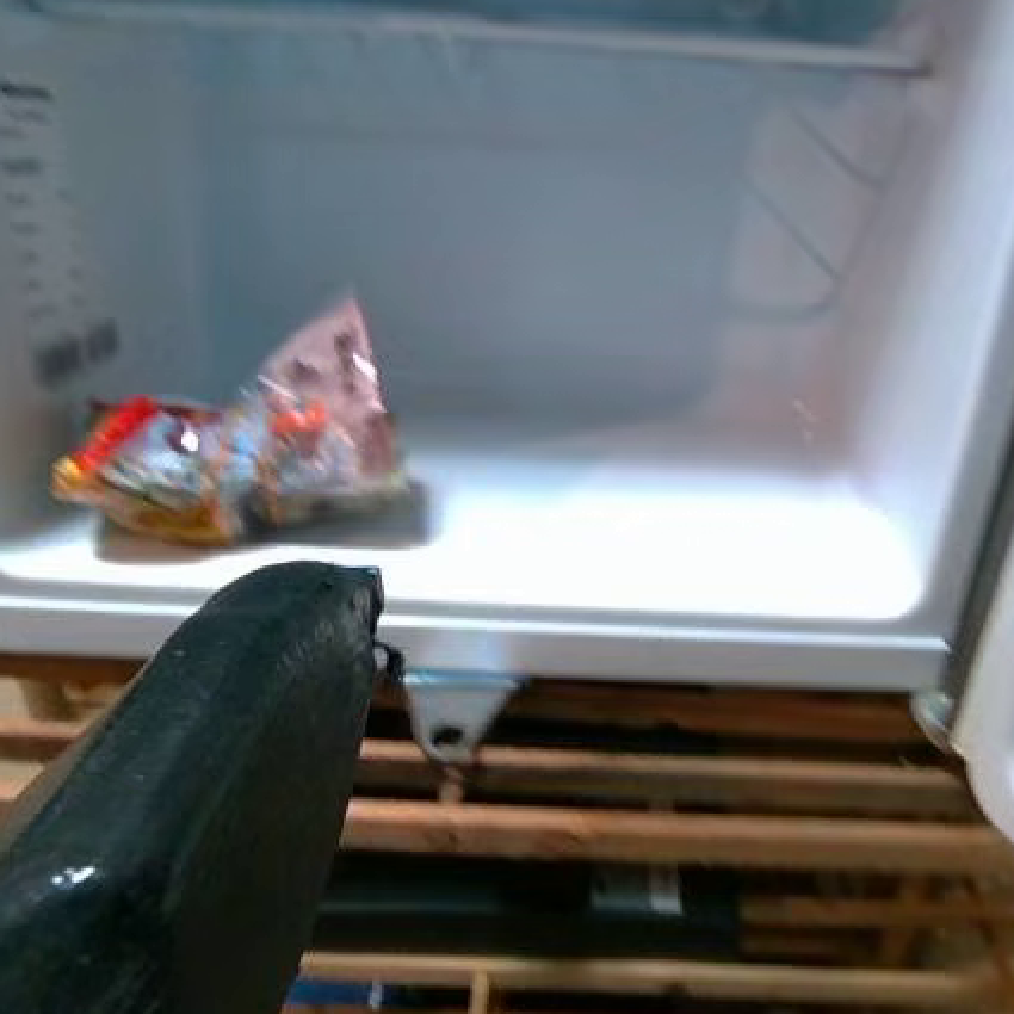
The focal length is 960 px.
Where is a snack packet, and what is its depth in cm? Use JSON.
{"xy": [297, 449], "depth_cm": 35.1}
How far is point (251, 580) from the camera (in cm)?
8.6
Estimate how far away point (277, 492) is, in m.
0.351
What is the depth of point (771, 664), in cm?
35.0
